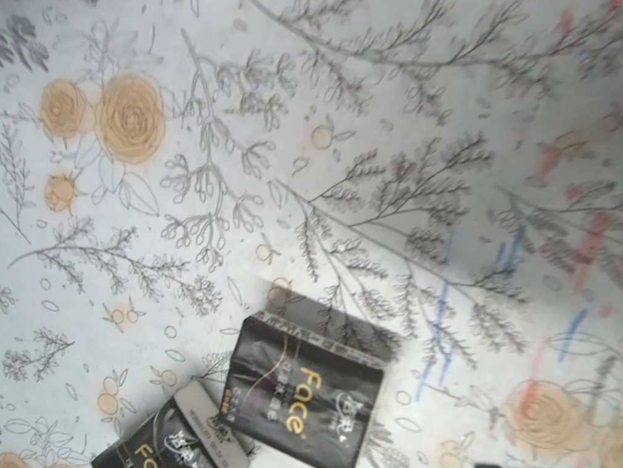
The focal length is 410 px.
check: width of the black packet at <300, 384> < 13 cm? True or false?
true
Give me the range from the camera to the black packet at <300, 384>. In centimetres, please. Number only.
16.6
